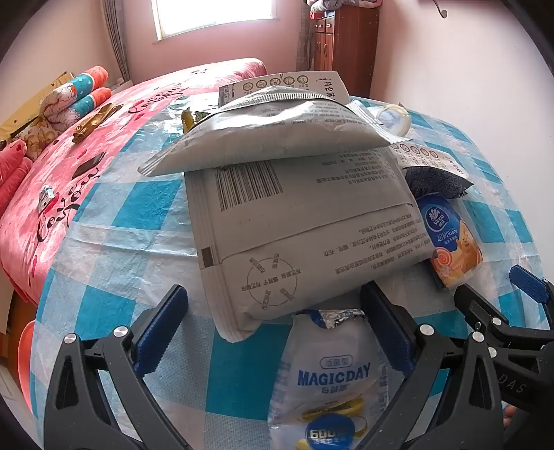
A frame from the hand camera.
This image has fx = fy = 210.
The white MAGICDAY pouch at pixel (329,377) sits 7 cm from the camera.
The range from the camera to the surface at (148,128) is 25 cm.
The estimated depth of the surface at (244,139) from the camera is 9 cm.
